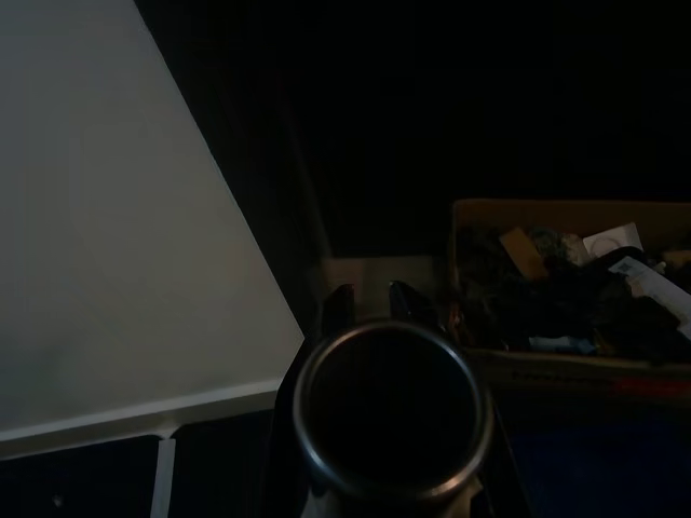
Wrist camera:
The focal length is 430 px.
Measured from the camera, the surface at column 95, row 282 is 456 mm away.
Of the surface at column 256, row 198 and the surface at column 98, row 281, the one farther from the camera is the surface at column 98, row 281.
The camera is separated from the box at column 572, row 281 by 558 mm.
